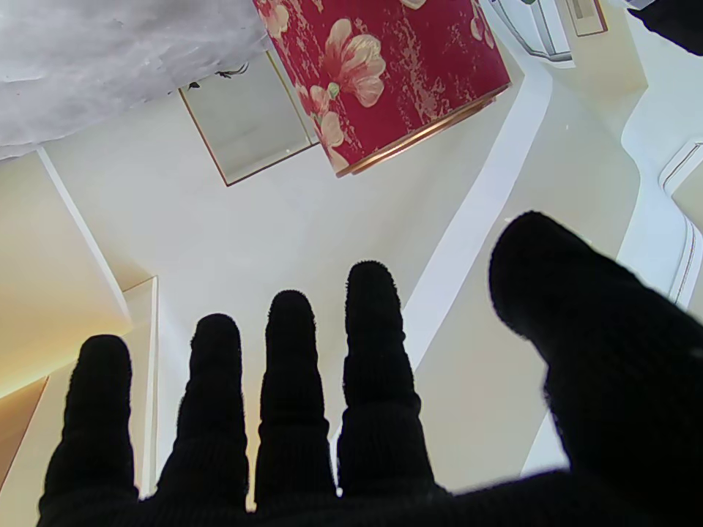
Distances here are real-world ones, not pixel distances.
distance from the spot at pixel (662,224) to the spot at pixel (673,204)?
70 mm
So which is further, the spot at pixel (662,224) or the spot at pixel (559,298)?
the spot at pixel (662,224)
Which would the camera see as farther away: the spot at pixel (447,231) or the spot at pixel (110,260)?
the spot at pixel (447,231)
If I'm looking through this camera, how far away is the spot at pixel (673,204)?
710 mm
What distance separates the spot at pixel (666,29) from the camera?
266 mm
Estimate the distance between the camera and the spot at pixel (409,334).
521 mm
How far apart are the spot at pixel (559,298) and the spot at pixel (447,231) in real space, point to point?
486 mm
